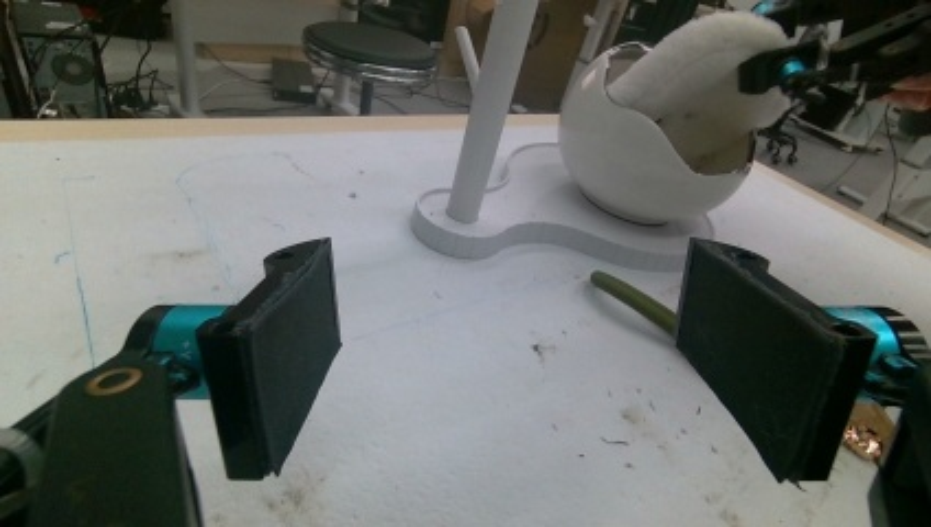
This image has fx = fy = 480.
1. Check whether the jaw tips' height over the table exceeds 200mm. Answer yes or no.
No
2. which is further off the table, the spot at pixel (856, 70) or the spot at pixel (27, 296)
The spot at pixel (856, 70)
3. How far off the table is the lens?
159mm
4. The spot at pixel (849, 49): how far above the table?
151mm
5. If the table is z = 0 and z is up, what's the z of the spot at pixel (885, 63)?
149mm
